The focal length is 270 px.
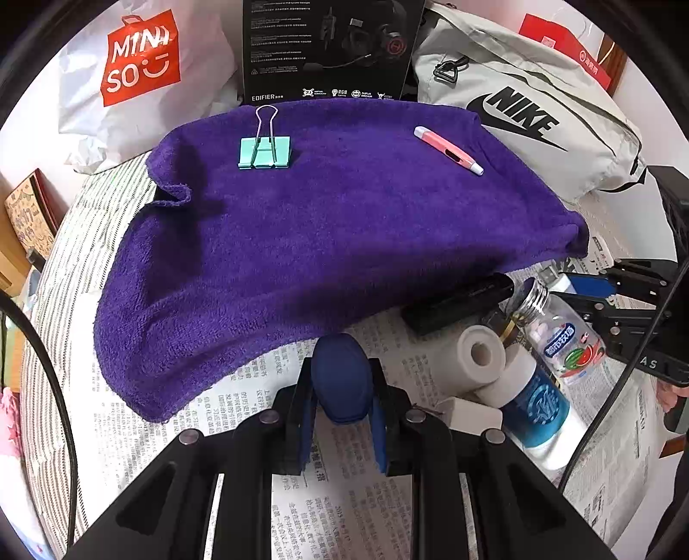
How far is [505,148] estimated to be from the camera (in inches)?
8.49

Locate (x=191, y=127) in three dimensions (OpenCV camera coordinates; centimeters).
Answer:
(-13.6, -15.8, 17.6)

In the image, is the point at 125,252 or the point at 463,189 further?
the point at 463,189

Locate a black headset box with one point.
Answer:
[327,47]

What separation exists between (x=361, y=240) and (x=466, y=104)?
28.1cm

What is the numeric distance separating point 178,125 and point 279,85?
0.132 metres

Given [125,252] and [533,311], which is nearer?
[125,252]

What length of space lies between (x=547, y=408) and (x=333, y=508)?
114 millimetres

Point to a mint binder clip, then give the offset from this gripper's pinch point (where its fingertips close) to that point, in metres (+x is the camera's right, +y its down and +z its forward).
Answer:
[264, 150], offset (-0.061, -0.154, 0.052)

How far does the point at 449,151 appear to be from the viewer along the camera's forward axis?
22.6 cm

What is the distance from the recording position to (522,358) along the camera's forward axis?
0.104 metres

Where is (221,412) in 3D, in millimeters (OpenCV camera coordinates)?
(-58, 55, 112)

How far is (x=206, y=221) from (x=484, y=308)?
18.9 centimetres

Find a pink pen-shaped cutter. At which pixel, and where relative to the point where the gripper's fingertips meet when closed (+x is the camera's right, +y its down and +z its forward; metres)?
[448, 148], offset (0.112, -0.191, 0.094)

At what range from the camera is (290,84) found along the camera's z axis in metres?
0.245

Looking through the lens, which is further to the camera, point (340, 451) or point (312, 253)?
point (312, 253)

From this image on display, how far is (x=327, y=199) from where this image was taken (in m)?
0.178

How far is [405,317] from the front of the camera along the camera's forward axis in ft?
0.459

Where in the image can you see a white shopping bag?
[138,73]

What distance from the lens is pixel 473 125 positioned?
23.6 cm

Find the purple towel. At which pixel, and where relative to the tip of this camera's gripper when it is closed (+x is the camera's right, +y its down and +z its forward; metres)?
(327, 223), offset (-0.008, -0.084, 0.036)

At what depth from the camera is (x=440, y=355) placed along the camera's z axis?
0.131 metres

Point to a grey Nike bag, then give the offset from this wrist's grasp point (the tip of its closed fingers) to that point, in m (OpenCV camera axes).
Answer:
(530, 116), offset (0.240, -0.265, 0.076)
